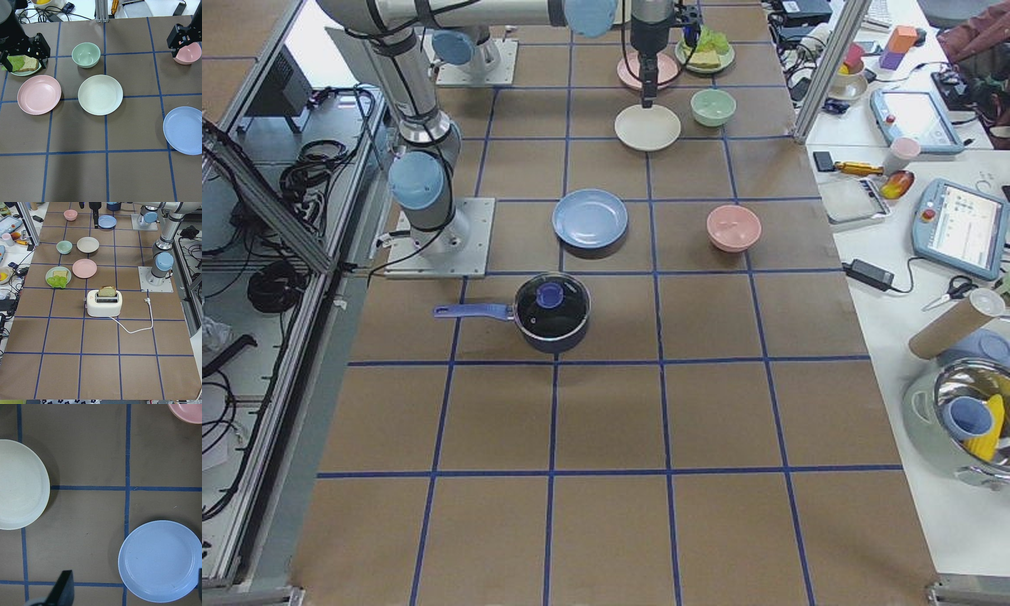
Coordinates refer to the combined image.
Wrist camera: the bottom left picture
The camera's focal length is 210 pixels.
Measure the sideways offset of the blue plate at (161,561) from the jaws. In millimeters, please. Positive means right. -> +88
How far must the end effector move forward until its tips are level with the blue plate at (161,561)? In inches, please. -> 12.7
